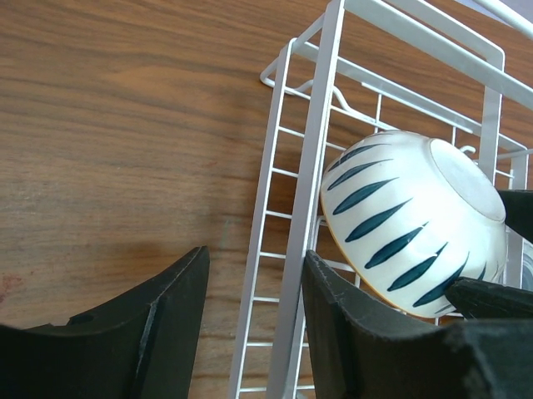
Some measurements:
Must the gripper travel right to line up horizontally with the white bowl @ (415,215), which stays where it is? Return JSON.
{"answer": true}
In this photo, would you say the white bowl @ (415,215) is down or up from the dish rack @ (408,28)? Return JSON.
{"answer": "down"}
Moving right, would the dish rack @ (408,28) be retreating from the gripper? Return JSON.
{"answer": true}
